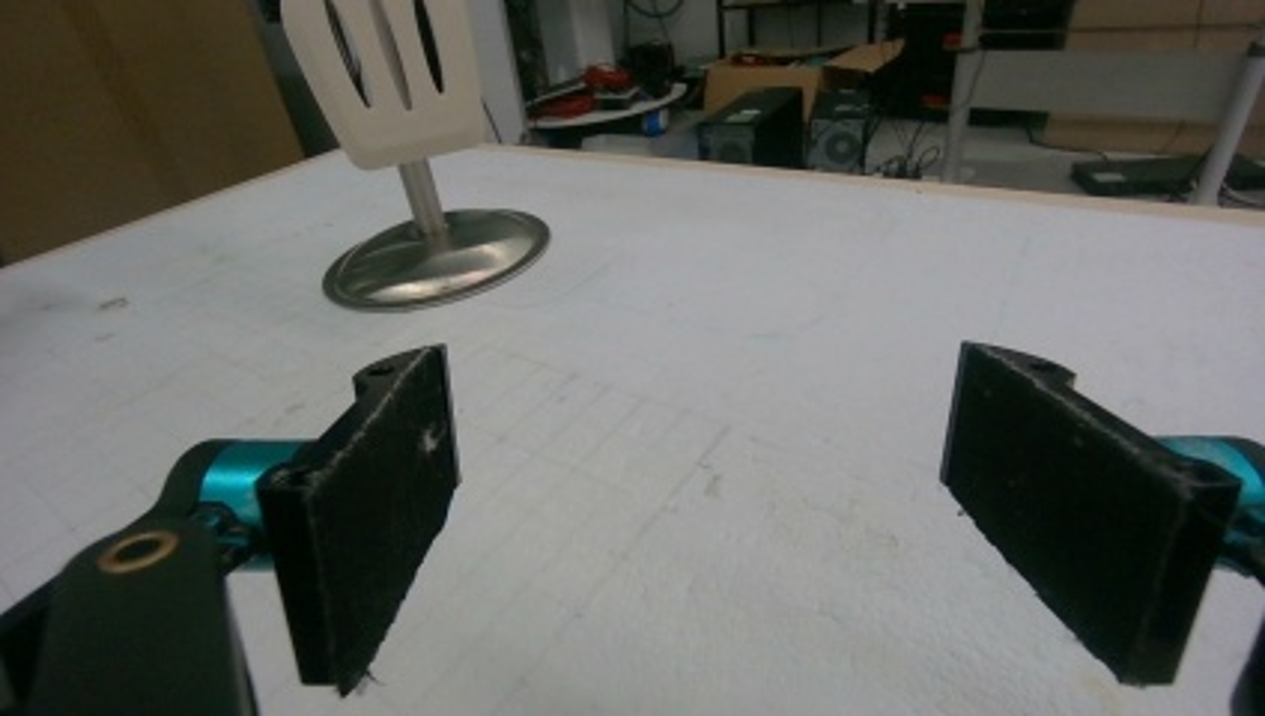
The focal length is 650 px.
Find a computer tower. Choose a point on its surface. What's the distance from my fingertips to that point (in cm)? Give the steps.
Where the fingertips would meet: at (683, 395), depth ≈ 11.2 cm
Computer tower: at (839, 108), depth ≈ 173.2 cm
Ahead = object depth − fingertip depth = 173.2 − 11.2 = 162.0 cm
Right of the fingertips ≈ 54.8 cm
Down from the fingertips ≈ -67.2 cm
Total distance = √(ahead² + right² + down²) = √(162.0² + 54.8² + (-67.2)²) = 183.7 cm
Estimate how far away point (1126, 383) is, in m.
0.243
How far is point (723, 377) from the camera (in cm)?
27.8
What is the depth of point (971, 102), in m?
1.748
